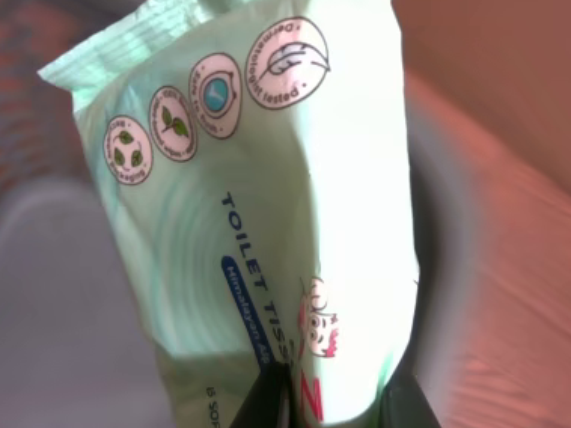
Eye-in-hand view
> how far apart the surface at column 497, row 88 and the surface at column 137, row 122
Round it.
I get 55 cm.
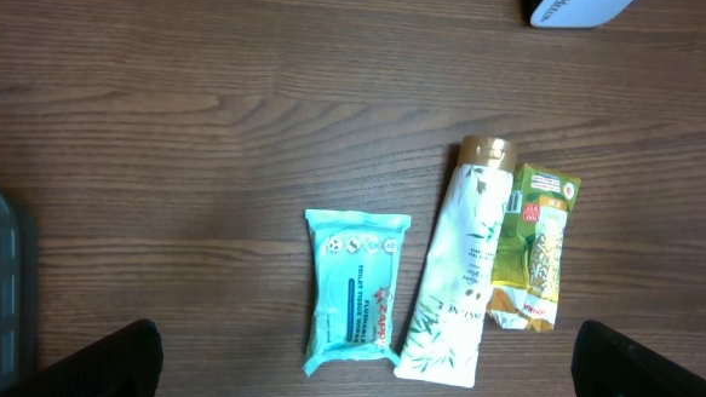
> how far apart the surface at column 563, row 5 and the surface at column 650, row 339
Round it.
I get 33 cm.
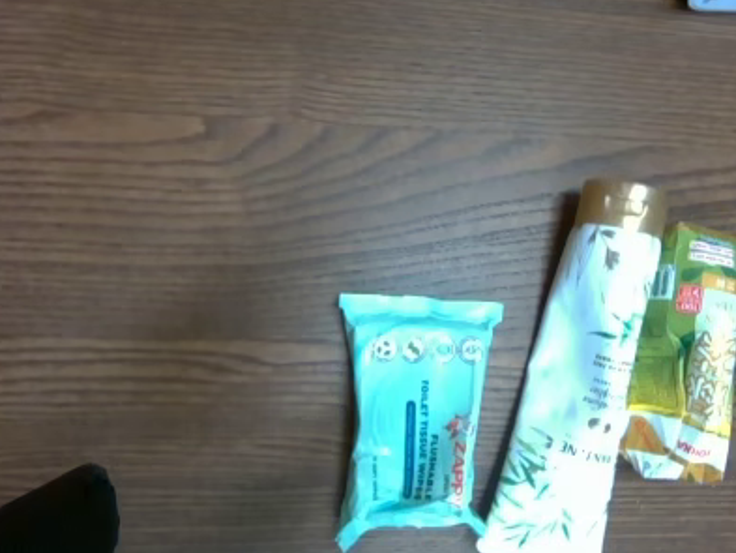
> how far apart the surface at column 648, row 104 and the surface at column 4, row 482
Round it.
I get 42 cm.
